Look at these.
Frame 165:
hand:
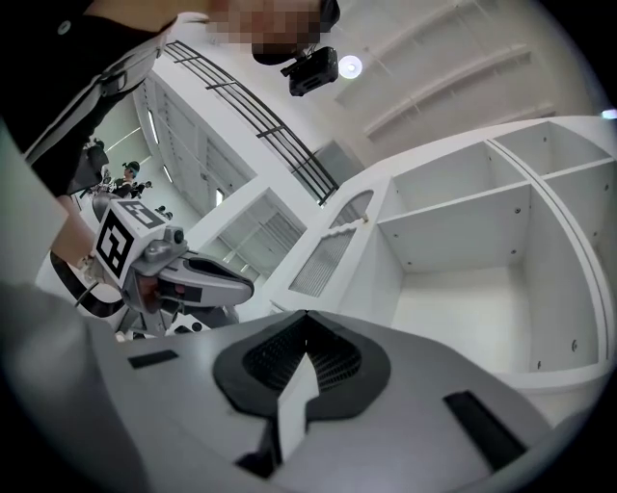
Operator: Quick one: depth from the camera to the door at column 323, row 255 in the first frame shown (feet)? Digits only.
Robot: 1.5
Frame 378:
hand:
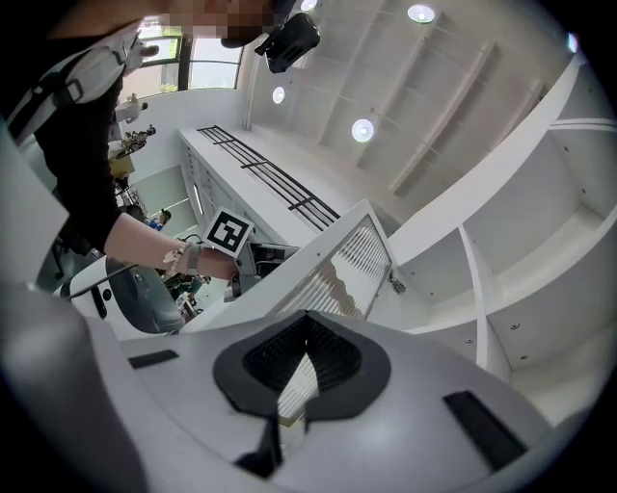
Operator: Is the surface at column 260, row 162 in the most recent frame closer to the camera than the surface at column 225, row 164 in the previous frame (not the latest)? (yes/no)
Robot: No
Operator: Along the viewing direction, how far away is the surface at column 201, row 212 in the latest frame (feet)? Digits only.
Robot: 13.4
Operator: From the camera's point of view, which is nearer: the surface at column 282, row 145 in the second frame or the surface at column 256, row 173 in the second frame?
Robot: surface at column 256, row 173 in the second frame
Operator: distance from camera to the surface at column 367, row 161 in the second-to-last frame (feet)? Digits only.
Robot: 11.1
